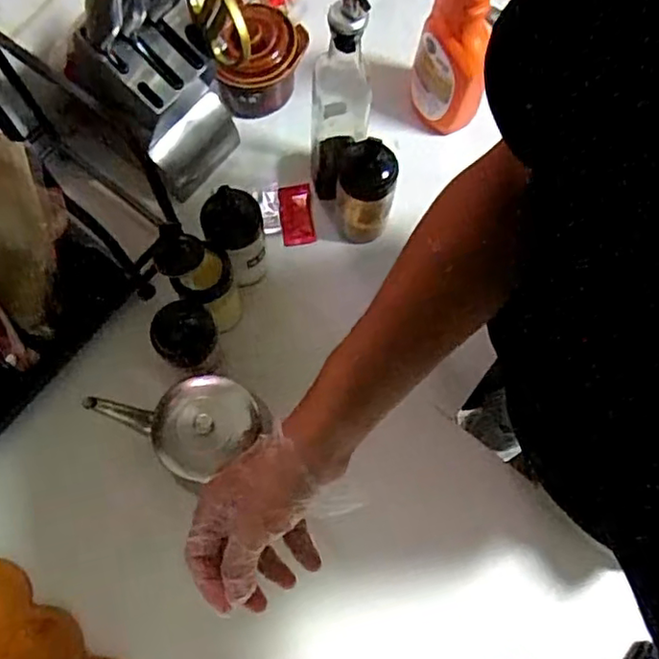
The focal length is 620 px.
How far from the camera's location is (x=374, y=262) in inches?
30.82

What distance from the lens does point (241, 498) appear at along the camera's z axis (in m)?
0.382

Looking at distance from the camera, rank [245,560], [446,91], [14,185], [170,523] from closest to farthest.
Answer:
1. [245,560]
2. [14,185]
3. [170,523]
4. [446,91]

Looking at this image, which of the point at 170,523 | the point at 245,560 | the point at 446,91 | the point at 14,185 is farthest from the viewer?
the point at 446,91

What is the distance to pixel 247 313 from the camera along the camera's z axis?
738 mm

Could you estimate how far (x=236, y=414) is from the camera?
0.571m

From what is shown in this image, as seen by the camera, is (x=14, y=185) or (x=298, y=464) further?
(x=14, y=185)

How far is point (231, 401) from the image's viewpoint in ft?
1.879

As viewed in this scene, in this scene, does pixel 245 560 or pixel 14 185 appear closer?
pixel 245 560

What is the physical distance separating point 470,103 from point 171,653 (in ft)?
2.284

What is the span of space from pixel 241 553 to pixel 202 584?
0.182ft

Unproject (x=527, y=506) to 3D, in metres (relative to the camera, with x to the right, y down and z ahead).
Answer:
(0.214, 0.193, 0.685)

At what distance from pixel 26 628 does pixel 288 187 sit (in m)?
0.576

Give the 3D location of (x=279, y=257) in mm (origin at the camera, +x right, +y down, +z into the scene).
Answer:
(-61, -86, 747)

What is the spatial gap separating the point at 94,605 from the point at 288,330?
0.372 meters

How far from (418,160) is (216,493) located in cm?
53.6

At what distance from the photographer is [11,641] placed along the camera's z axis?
60.0cm

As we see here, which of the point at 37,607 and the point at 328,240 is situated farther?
the point at 328,240

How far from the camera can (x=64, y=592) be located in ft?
2.043

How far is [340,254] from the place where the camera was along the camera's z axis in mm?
766

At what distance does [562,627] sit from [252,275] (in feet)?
1.649

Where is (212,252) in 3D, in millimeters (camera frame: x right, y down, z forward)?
(-117, -76, 615)

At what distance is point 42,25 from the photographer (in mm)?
671
